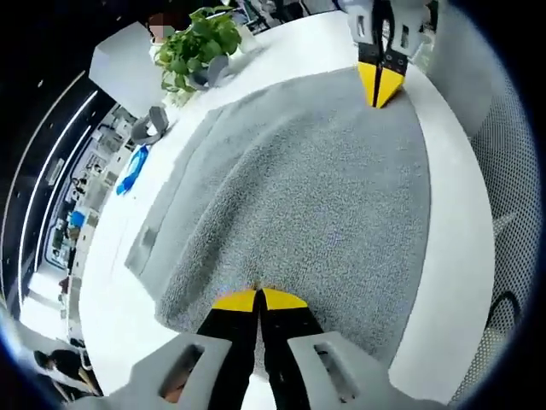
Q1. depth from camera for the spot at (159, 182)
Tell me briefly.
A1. Roughly 0.307 m from the viewpoint.

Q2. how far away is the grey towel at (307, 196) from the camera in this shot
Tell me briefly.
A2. Somewhere near 0.134 m.

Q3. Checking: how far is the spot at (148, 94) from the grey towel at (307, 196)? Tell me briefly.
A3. Roughly 3.430 m in a straight line.

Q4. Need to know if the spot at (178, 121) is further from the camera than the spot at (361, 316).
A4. Yes.

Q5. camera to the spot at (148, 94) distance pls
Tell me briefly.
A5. Roughly 2.124 m from the viewpoint.

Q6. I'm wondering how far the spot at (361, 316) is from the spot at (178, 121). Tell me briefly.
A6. 0.605 m or so.

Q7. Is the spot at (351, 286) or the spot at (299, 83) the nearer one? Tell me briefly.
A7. The nearer one is the spot at (351, 286).

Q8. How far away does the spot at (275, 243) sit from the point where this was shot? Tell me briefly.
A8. Somewhere near 0.129 m.

